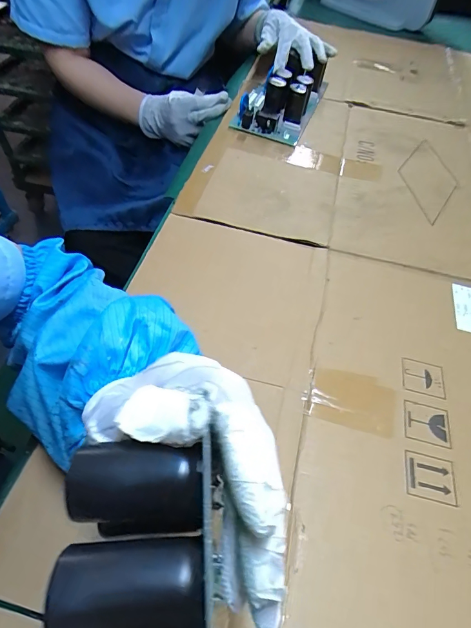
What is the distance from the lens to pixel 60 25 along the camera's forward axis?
65.9 centimetres

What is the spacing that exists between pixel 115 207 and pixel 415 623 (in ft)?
2.145

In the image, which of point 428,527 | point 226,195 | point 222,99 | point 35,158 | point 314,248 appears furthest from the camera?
point 35,158

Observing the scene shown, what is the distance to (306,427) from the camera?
0.326 metres

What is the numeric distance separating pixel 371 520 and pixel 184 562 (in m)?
0.205

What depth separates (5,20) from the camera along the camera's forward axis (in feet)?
3.756

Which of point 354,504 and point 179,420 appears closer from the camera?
point 179,420

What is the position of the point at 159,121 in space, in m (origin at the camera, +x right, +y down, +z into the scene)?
(-0.138, -0.348, 0.694)

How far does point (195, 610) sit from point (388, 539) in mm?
208

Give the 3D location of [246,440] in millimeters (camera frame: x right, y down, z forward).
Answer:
(4, 46, 138)

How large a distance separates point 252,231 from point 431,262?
219 mm

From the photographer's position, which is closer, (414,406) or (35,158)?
(414,406)

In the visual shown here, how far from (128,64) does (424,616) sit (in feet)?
2.965

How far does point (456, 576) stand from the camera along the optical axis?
0.268 metres

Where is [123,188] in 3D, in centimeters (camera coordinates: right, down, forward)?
(-20.5, -23.0, 70.4)

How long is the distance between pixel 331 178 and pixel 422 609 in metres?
0.498

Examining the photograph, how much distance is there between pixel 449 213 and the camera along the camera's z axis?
532 millimetres

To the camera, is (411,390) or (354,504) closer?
(354,504)

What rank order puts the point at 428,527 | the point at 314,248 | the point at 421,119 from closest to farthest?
the point at 428,527, the point at 314,248, the point at 421,119

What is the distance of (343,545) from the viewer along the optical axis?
0.893ft

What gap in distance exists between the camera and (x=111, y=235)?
0.691 meters

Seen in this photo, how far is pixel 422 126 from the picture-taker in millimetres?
705

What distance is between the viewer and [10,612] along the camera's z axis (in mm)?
238
